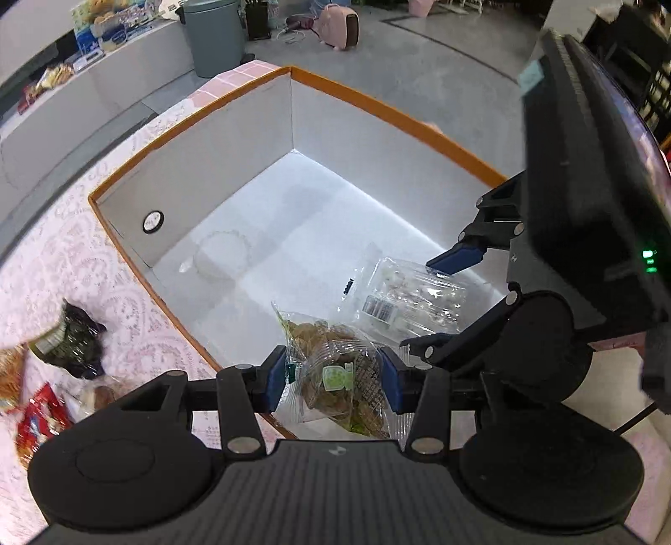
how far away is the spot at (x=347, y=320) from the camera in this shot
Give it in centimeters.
24.9 centimeters.
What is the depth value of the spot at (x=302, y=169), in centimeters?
31.5 centimeters.
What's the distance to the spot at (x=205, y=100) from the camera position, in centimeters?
37.3 centimeters.
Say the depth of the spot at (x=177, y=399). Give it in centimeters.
7.5 centimeters.
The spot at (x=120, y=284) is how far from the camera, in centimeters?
24.7 centimeters.
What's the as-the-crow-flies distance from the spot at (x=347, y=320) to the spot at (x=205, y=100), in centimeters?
37.8 centimeters.
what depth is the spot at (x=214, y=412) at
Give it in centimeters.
20.9 centimeters.
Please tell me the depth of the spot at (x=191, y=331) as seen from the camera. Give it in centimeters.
23.8 centimeters.
